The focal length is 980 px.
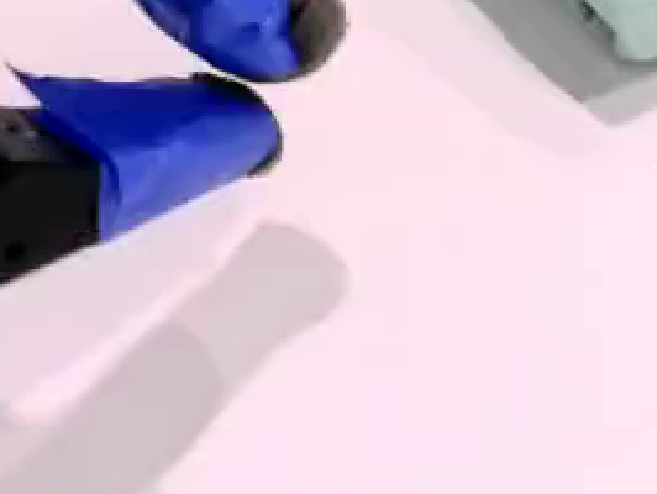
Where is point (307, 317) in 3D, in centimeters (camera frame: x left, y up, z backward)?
(0.2, -0.8, -11.6)

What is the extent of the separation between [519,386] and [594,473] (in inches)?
0.47

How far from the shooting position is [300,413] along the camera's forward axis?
110 mm

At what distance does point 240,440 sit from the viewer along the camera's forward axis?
0.363 ft

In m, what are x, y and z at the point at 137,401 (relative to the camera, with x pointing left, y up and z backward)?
(0.023, -0.019, -0.119)

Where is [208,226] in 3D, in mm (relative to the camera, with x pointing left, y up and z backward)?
(16, 3, -130)

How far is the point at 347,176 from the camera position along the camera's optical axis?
12.6 centimetres

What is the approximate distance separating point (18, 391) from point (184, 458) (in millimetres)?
28

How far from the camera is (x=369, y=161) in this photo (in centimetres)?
12.6

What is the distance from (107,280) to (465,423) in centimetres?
5.4

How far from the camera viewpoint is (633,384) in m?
0.098

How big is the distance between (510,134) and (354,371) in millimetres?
36

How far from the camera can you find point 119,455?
0.115m

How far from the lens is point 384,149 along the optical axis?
0.126m

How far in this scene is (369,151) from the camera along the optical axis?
0.127 meters

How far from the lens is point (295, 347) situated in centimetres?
11.5
